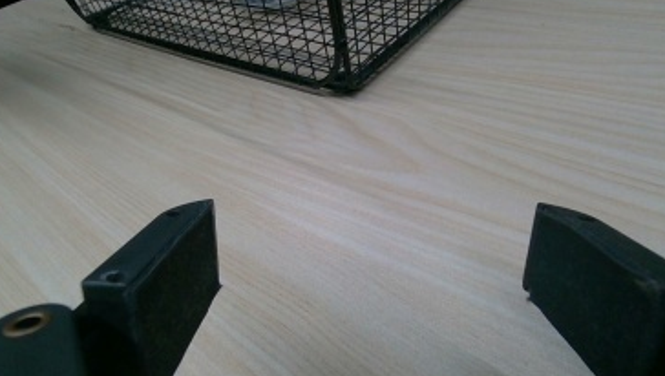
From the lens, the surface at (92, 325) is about 0.062 metres away.
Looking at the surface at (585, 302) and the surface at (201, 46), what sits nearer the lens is the surface at (585, 302).
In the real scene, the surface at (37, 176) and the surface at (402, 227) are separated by 0.209 metres, point to point.
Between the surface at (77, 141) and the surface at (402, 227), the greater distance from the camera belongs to the surface at (77, 141).
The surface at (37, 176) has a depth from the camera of 0.225 metres.
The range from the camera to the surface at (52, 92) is 0.301 metres.
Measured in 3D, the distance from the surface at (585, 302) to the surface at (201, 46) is 0.312 metres.
